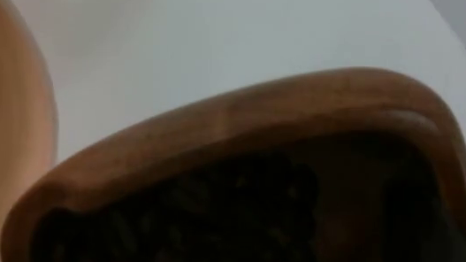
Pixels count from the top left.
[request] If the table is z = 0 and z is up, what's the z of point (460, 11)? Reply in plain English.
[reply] It's 2.1 cm up.
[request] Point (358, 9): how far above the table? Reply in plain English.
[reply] Its height is 0.0 cm.
